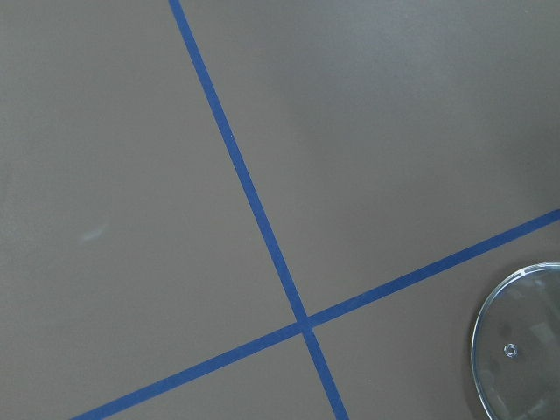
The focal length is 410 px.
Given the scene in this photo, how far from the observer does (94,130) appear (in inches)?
14.85

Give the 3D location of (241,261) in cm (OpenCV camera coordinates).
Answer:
(-3.4, 4.4, 36.3)

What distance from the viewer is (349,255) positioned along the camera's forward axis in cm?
36.9

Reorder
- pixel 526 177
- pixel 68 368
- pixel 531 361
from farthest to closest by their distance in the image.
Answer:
pixel 526 177 → pixel 531 361 → pixel 68 368

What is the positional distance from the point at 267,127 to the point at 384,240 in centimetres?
15.3

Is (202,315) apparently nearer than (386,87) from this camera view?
Yes

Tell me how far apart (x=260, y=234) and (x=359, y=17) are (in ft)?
0.805

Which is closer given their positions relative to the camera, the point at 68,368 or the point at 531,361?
the point at 68,368

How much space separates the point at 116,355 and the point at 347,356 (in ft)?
0.646

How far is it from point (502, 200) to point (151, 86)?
1.157ft

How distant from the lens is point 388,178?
385 mm

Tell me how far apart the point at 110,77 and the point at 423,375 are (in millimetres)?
396

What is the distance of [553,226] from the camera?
0.386 metres

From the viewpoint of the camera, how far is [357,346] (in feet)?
1.165

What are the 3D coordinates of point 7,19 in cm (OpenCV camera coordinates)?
(-26.6, -18.7, 39.3)

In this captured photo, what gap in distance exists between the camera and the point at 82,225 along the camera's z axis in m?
0.361

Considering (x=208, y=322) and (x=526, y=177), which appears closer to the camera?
(x=208, y=322)

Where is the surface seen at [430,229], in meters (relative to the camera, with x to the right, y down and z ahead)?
(0.140, 0.017, 0.378)

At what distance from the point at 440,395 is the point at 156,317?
0.837ft

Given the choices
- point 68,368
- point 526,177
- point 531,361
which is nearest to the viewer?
point 68,368

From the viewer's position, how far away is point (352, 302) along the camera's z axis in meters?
0.362

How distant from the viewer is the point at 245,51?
401mm

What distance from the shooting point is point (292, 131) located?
38.8 cm
